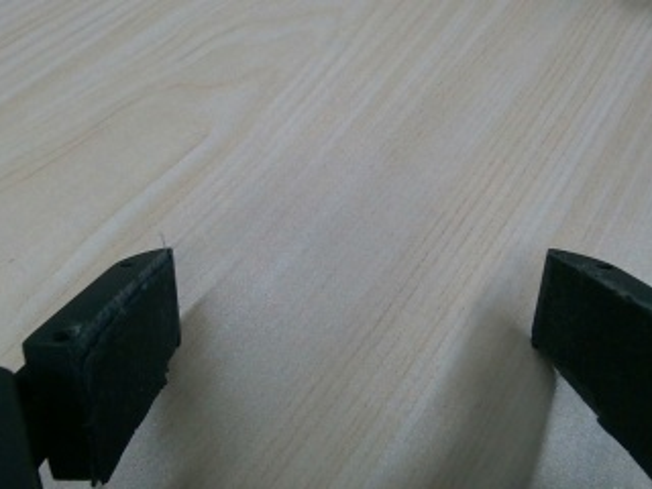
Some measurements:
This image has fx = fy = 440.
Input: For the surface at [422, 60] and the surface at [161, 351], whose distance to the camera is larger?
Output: the surface at [422, 60]
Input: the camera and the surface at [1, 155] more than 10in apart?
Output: nope
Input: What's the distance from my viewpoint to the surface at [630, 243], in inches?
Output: 4.6in
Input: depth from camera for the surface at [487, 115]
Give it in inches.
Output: 5.3in
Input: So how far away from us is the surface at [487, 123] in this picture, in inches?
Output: 5.3in
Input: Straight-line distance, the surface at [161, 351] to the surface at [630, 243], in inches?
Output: 4.6in
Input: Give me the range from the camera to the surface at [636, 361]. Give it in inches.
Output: 2.7in
